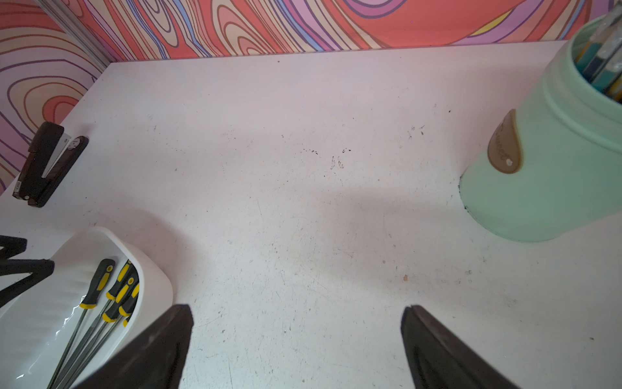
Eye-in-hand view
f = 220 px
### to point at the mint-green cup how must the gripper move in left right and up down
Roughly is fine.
191mm to the right and 17mm up to line up with the mint-green cup.

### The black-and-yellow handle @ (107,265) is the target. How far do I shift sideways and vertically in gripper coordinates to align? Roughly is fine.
The alignment correction needed for the black-and-yellow handle @ (107,265) in the tool frame is 290mm to the left and 145mm down.

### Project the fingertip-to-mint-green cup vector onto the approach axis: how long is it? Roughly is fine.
Around 89mm to go.

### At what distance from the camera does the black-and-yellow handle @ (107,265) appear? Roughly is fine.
The black-and-yellow handle @ (107,265) sits about 324mm away.

